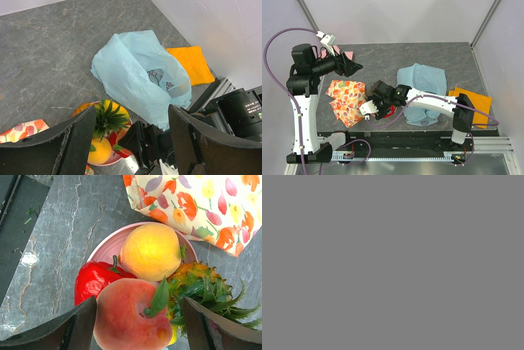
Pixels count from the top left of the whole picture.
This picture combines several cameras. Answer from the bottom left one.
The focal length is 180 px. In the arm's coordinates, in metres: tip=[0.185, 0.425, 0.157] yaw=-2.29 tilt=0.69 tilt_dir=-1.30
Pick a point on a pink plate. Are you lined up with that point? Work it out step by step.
Pink plate: at (105, 248)
Spot straight below the gripper: (139, 303)
Error right in the picture ≈ 0.003 m
Error up in the picture ≈ 0.027 m
Picture right, in the arm's axes = (cos(yaw), sin(yaw)) = (cos(-2.29), sin(-2.29)) = (-0.659, -0.752)
Picture up, in the arm's axes = (-sin(yaw), cos(yaw)) = (0.752, -0.659)
Move = error right × picture right + error up × picture up = 0.003 × (-0.659, -0.752) + 0.027 × (0.752, -0.659) = (0.018, -0.020) m
Target = tip + move = (0.185, 0.425) + (0.018, -0.020) = (0.203, 0.405) m
Length of the move = √(0.018² + (-0.020)²) = 0.027 m
Lined up (within 0.02 m)? 0.027 ≥ 0.02, so no
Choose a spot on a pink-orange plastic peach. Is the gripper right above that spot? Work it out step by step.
Pink-orange plastic peach: at (131, 322)
Spot straight below the gripper: (139, 303)
Error right in the picture ≈ -0.013 m
Error up in the picture ≈ -0.006 m
Picture right, in the arm's axes = (cos(yaw), sin(yaw)) = (cos(-2.29), sin(-2.29)) = (-0.659, -0.752)
Picture up, in the arm's axes = (-sin(yaw), cos(yaw)) = (0.752, -0.659)
Move = error right × picture right + error up × picture up = -0.013 × (-0.659, -0.752) + (-0.006) × (0.752, -0.659) = (0.004, 0.014) m
Target = tip + move = (0.185, 0.425) + (0.004, 0.014) = (0.189, 0.439) m
Length of the move = √(0.004² + 0.014²) = 0.015 m
Lined up (within 0.02 m)? 0.015 < 0.02, so yes
